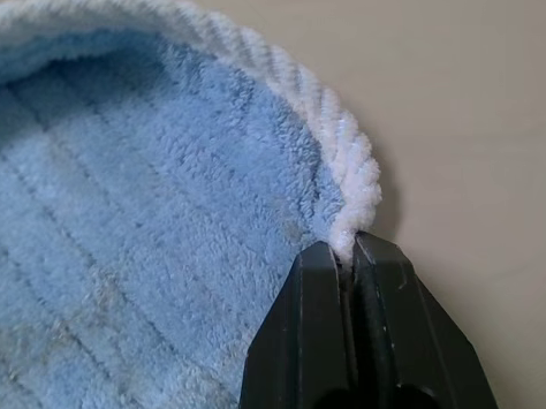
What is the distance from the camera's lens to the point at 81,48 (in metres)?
0.109

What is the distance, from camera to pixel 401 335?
0.062m

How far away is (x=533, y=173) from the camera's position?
0.111 meters

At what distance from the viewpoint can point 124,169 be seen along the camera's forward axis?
10.4 cm

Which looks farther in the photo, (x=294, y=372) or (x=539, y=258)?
(x=539, y=258)

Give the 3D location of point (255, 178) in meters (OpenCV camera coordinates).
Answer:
(-0.004, -0.006, 0.105)

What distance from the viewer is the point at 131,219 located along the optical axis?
0.098m

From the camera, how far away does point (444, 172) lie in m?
0.110

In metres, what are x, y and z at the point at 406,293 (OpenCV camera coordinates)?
(0.021, 0.014, 0.069)

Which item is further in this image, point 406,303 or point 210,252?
point 210,252

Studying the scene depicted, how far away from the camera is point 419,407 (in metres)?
0.057

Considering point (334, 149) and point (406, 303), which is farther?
point (334, 149)

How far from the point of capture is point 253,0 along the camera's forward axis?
14.0 centimetres

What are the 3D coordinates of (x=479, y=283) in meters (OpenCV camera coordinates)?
(0.047, 0.018, 0.099)

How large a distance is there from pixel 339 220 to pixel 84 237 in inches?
2.05

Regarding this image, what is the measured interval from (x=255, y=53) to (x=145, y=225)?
1.89 inches

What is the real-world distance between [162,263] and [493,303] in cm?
7.2

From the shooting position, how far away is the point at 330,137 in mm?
106

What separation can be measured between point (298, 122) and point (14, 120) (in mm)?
65

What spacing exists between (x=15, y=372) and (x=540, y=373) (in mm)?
101
